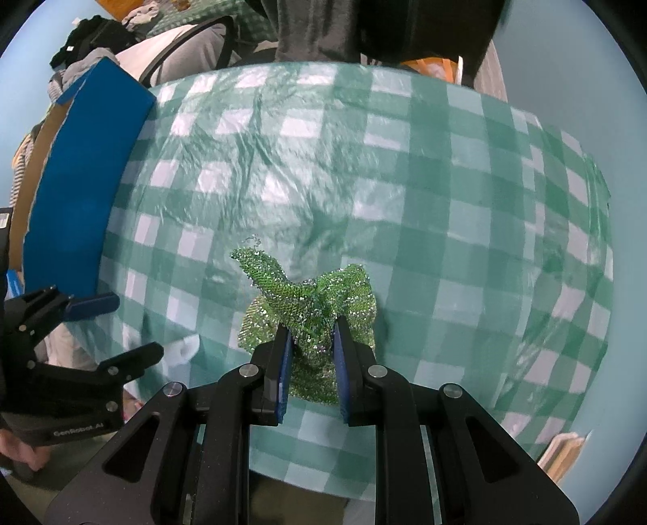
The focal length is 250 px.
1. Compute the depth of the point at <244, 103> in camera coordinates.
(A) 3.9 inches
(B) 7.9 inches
B
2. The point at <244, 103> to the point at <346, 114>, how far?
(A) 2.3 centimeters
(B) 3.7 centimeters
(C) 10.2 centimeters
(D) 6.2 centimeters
C
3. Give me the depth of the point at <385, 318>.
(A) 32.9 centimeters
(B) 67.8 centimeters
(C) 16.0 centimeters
C
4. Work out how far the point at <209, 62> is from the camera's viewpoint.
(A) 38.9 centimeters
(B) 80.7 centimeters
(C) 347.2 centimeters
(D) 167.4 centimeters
B
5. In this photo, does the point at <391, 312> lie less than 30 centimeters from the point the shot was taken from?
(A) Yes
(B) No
A
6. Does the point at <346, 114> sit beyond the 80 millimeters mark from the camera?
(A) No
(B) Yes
B
